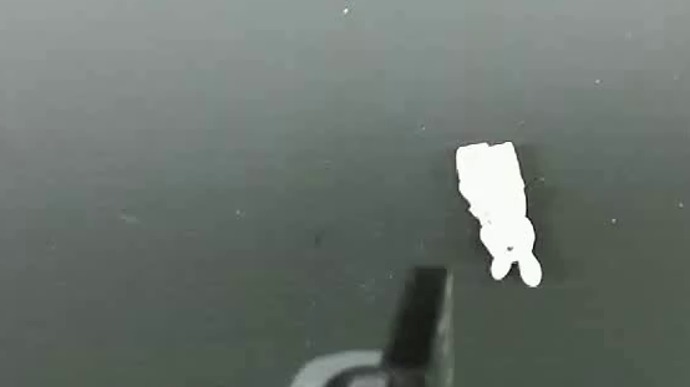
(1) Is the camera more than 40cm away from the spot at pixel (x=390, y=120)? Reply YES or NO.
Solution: YES
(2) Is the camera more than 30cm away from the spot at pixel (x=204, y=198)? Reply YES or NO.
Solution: YES
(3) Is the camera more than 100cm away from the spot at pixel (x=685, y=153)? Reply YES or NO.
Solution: NO
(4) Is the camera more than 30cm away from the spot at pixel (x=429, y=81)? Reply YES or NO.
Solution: YES
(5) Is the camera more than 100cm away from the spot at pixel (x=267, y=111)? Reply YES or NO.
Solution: NO
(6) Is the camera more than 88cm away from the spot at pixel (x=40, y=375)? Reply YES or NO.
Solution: NO
